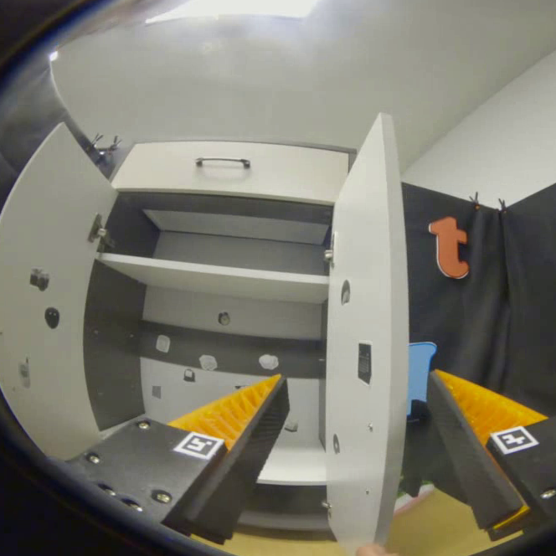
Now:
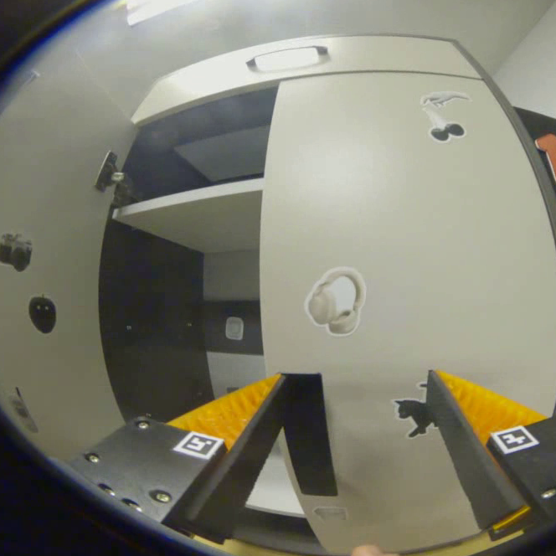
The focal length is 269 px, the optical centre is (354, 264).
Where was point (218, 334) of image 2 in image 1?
[151, 346]
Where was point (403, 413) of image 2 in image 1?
hidden
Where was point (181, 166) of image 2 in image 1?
[143, 220]
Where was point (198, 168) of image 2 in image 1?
[153, 221]
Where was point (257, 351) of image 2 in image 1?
[178, 362]
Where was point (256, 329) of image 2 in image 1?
[180, 346]
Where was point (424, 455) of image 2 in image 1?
hidden
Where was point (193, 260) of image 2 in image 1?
[140, 290]
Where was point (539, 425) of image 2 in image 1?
on the gripper
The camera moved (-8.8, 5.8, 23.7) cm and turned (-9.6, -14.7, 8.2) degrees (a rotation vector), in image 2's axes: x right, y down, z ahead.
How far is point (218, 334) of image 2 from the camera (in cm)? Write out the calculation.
Same point in image 1: (151, 346)
Lens distortion: too large to triangulate
Depth ≈ 52.0 cm
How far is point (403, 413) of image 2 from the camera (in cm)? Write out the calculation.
Same point in image 1: hidden, so can't triangulate
Depth ≈ 18.2 cm
